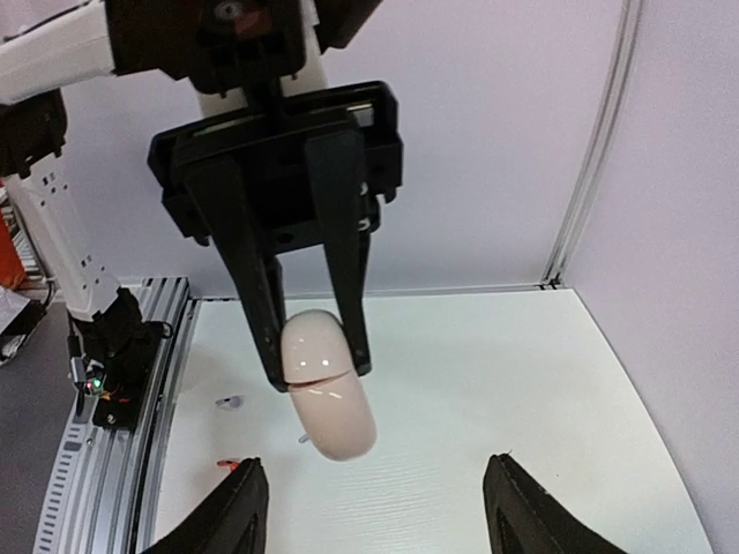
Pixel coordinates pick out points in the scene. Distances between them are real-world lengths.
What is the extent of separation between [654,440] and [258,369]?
0.604 m

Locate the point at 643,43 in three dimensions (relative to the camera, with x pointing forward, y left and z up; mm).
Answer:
(442, -430, 367)

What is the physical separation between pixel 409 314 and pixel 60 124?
1.837 ft

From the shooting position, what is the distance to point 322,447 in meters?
0.103

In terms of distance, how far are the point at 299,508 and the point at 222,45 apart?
44.1 cm

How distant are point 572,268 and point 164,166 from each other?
75.9 cm

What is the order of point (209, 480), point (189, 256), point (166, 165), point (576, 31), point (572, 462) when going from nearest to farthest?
point (166, 165), point (209, 480), point (572, 462), point (576, 31), point (189, 256)

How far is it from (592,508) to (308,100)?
52.8 centimetres

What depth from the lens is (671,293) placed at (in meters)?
0.462

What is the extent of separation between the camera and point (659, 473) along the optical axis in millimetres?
407

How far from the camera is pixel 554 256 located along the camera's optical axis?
74.6 cm

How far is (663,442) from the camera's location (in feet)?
1.462

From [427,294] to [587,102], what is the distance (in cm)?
44.9

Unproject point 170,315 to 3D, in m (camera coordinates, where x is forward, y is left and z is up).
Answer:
(0.600, 0.337, -0.067)

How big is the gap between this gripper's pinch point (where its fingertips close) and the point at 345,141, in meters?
0.103

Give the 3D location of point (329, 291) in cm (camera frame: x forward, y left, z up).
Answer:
(71.9, 7.6, -2.9)

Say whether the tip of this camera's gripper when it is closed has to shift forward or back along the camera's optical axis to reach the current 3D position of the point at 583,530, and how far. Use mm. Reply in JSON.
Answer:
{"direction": "back", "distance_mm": 38}

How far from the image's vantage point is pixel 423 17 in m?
0.454

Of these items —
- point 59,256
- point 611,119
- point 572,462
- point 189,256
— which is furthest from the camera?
point 189,256

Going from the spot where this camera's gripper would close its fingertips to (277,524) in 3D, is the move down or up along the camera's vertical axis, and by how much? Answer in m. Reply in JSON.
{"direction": "down", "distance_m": 0.222}

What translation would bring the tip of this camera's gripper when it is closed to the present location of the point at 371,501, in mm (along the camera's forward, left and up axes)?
(305, 1, -204)

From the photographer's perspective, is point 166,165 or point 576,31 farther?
point 576,31

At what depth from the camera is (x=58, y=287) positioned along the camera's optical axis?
61.3 centimetres

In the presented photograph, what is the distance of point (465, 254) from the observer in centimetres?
72.9

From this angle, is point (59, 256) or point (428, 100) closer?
point (59, 256)

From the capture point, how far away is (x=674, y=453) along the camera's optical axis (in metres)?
0.424

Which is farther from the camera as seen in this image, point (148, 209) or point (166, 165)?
point (148, 209)
